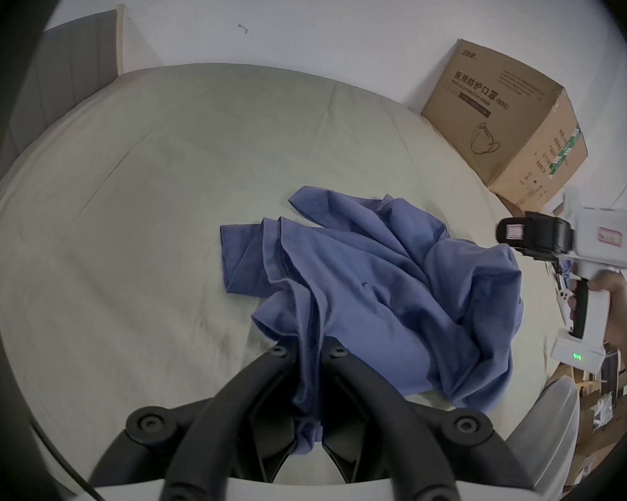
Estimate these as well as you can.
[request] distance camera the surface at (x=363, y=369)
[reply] Somewhere near 0.075m.
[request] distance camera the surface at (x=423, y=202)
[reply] Somewhere near 0.337m.
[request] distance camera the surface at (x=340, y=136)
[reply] Somewhere near 0.381m.
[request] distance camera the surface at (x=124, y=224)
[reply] Somewhere near 0.169m.
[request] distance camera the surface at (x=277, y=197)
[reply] Somewhere near 0.246m.
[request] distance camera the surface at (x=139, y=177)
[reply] Somewhere near 0.205m.
